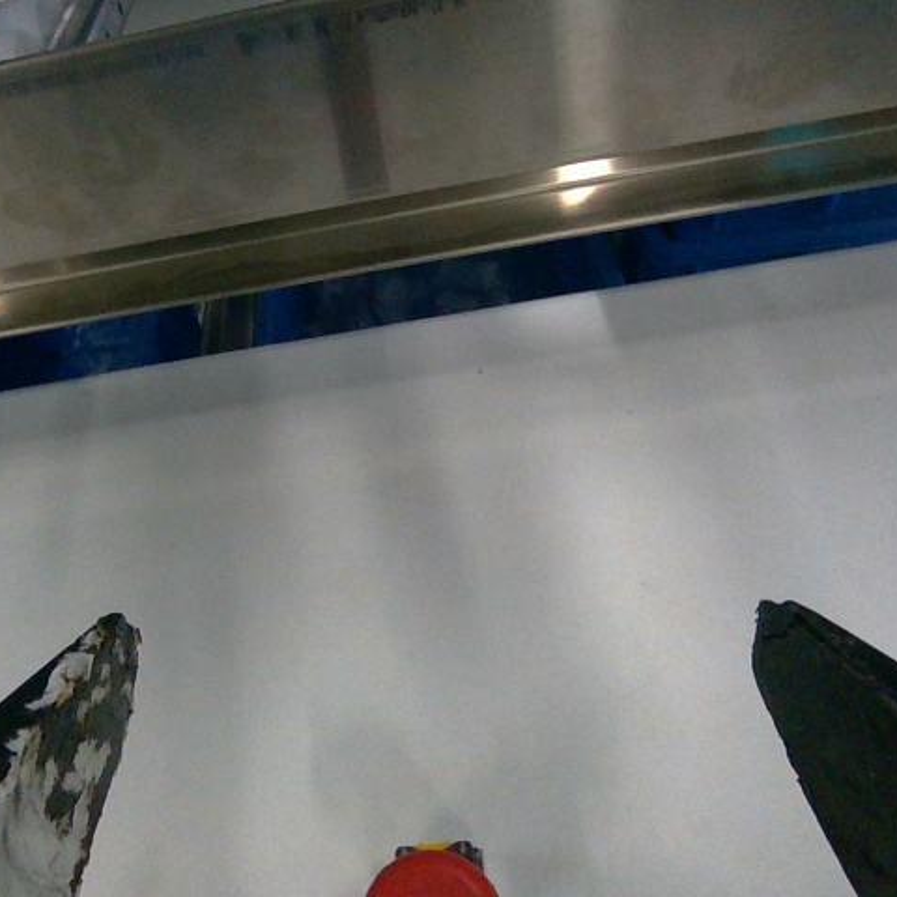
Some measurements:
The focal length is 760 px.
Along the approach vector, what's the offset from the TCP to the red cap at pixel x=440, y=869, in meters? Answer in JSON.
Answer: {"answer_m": 0.04}
